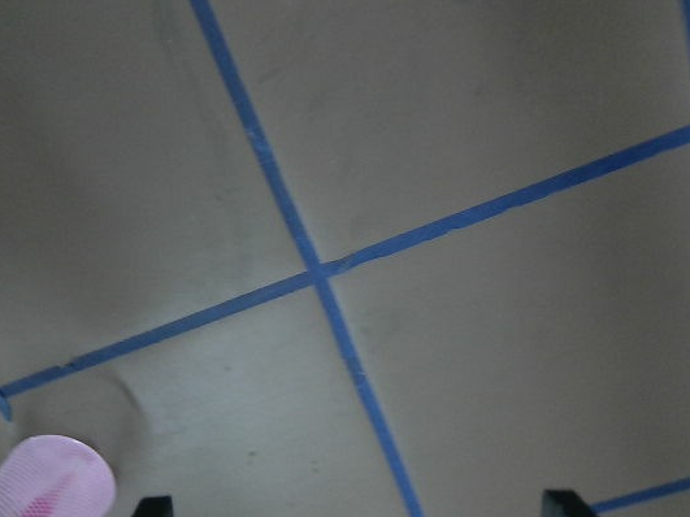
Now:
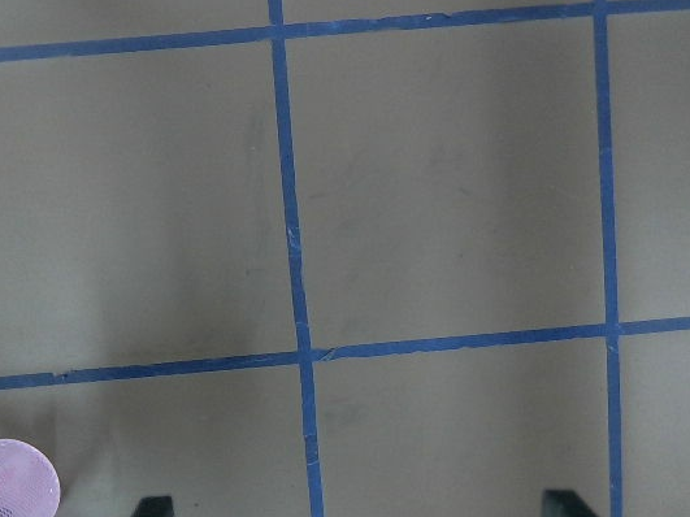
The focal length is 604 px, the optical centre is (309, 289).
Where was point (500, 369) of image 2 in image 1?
[566, 222]
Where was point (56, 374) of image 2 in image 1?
[62, 365]
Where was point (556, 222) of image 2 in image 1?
[603, 1]
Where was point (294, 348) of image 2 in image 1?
[302, 269]
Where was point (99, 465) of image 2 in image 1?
[142, 441]
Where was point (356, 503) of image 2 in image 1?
[426, 415]
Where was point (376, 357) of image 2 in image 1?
[402, 252]
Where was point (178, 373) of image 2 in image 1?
[184, 330]
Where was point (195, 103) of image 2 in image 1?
[78, 5]
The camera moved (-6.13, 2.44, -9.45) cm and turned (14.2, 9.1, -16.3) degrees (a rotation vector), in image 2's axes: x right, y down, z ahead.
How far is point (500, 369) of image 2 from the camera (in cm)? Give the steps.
In image 1: (566, 222)
Lens distortion: small
Corrected for the turn = (566, 222) rotated by (-14.2, -9.1, 16.3) degrees = (450, 430)
Disparity in y = 430 − 369 = 61 px
Pixels from centre = 430 − 289 = 141 px
Depth = (focal length × move down − pixels from centre × move ahead) / disparity = (604 × 2.44 − 141 × (-9.45)) / 61 = (1473.76 − (-1332.45)) / 61 = 2806.21 / 61 = 46.0 cm
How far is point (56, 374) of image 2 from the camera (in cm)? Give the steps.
In image 1: (62, 365)
Lens distortion: small
Corrected for the turn = (62, 365) rotated by (-14.2, -9.1, 16.3) degrees = (-111, 437)
Disparity in x = -111 − 56 = -167 px
Pixels from centre = -111 − 309 = -420 px
Depth = (focal length × move right − pixels from centre × move ahead) / disparity = (604 × (-6.13) − (-420) × (-9.45)) / (-167) = (-3702.52 − 3969) / (-167) = -7671.52 / (-167) = 45.9 cm
